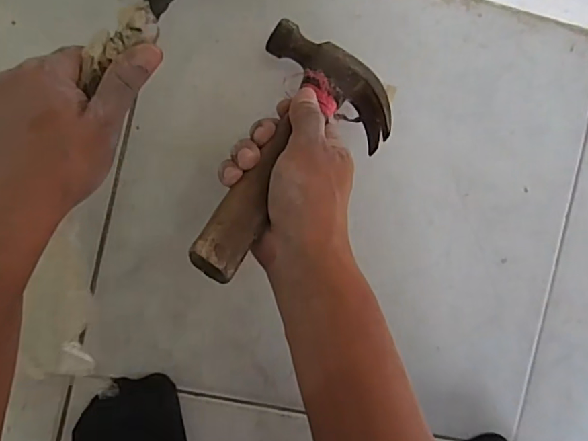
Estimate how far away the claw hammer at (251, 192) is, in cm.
35.9
